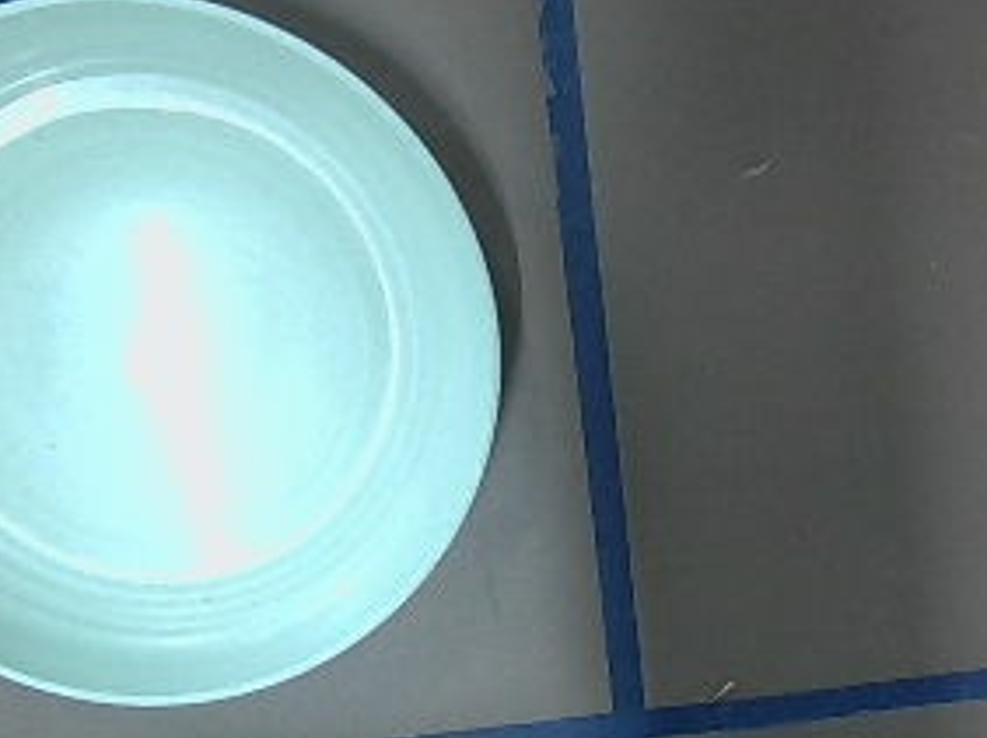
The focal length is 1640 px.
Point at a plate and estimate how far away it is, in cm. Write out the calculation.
Location: (134, 306)
Endpoints: (19, 681), (242, 14)
Size in the image = √((242 − 19)² + (681 − 14)²) = 703 px
True size ≈ 19.7 cm
Distance = focal length × true size / size in the image = 1640 × 19.7 / 703 = 46.0 cm
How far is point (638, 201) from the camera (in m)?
0.457
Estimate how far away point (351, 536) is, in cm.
46.8
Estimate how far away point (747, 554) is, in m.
0.485
